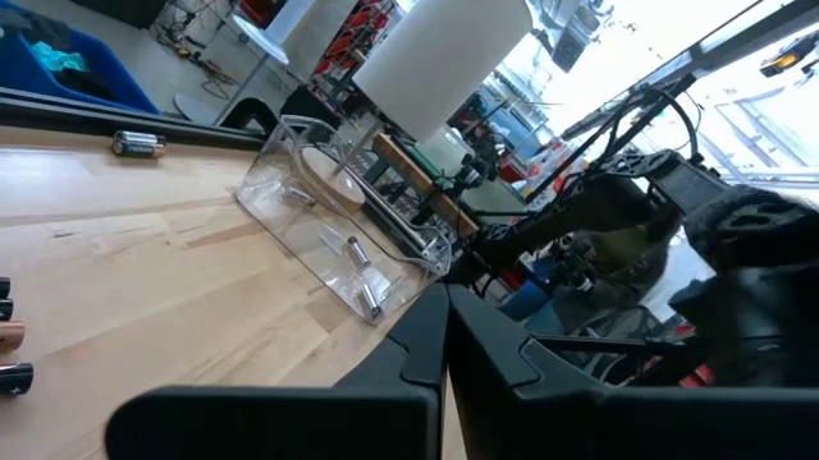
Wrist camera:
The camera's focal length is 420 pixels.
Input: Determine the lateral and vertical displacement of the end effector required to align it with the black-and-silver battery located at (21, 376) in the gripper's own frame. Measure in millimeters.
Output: Left: 194 mm and down: 73 mm.
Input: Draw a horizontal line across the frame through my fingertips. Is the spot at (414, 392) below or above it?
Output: Below.
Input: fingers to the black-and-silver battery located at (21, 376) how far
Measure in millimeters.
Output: 216 mm.
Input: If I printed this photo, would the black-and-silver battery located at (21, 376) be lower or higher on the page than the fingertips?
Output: Lower.
